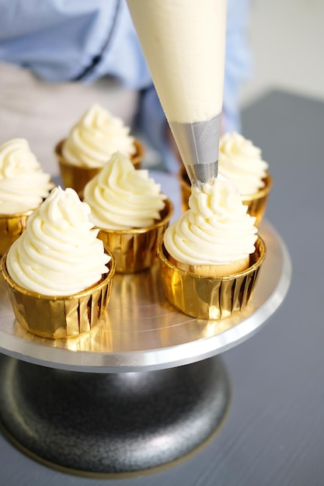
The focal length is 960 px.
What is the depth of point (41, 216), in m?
0.564
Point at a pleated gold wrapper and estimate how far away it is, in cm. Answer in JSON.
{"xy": [210, 288], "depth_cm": 57.2}
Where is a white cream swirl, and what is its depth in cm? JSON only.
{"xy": [58, 248], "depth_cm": 55.3}
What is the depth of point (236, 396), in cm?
64.2
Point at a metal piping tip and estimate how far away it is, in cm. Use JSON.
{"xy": [199, 148], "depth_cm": 55.7}
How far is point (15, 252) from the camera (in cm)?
56.9
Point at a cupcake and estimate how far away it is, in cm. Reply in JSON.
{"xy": [210, 253], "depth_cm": 57.2}
